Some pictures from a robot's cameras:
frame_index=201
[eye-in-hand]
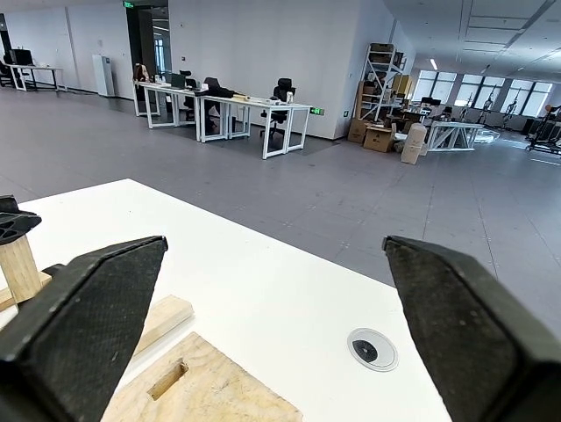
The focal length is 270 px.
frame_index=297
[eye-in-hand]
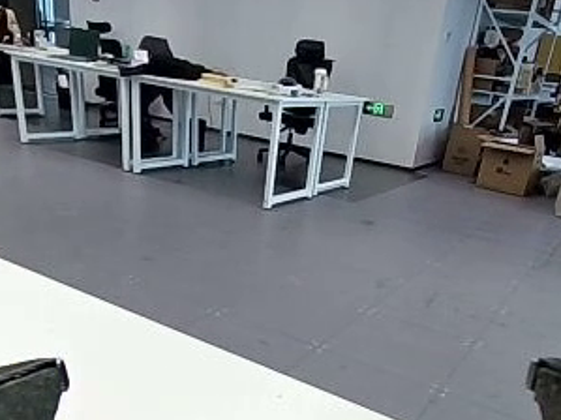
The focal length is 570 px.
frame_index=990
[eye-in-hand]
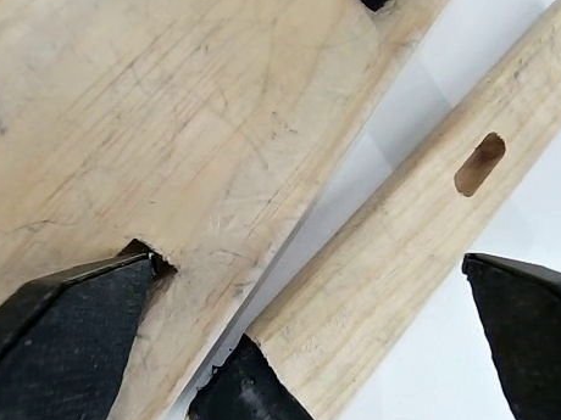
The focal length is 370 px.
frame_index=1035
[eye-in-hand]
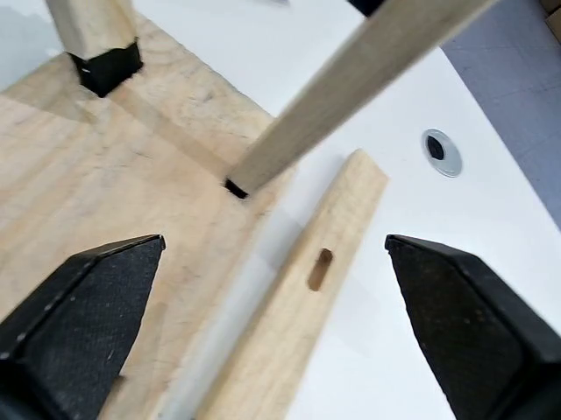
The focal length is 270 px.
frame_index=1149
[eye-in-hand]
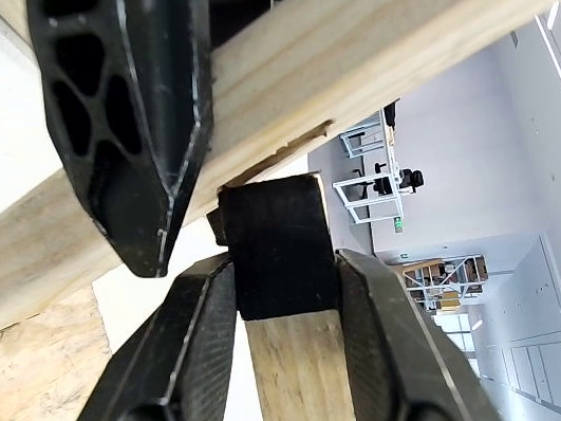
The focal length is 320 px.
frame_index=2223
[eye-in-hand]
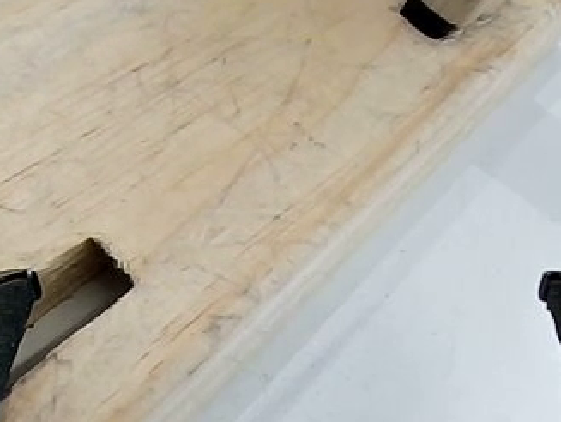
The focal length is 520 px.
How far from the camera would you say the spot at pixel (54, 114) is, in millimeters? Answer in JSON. {"answer_mm": 129}
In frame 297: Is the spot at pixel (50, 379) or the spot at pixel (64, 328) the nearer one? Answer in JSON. {"answer": "spot at pixel (50, 379)"}
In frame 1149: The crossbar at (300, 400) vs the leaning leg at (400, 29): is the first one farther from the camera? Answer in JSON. {"answer": true}
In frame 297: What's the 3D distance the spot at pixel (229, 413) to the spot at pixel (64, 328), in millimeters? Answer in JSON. {"answer_mm": 202}
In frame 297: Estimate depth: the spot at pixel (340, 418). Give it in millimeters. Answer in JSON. {"answer_mm": 434}
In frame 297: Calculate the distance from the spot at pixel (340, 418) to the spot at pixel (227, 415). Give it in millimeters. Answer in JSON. {"answer_mm": 91}
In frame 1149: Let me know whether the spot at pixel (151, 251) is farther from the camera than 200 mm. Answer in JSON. {"answer": false}
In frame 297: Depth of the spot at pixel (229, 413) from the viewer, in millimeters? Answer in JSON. {"answer_mm": 431}
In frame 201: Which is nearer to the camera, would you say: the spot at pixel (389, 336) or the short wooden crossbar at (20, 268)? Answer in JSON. {"answer": "short wooden crossbar at (20, 268)"}
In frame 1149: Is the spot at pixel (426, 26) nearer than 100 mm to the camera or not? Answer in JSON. {"answer": true}
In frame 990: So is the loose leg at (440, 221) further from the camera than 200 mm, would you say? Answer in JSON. {"answer": false}
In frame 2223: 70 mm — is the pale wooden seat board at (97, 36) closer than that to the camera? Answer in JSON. {"answer": false}
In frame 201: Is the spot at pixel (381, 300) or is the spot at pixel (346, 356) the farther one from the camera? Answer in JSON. {"answer": "spot at pixel (381, 300)"}
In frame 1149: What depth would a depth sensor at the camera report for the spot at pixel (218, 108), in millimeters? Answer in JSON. {"answer_mm": 74}
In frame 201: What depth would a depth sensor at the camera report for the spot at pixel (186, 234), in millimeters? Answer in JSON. {"answer_mm": 495}
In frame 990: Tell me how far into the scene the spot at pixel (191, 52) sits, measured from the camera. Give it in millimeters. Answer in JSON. {"answer_mm": 114}
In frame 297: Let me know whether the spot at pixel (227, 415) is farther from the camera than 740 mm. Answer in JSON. {"answer": false}
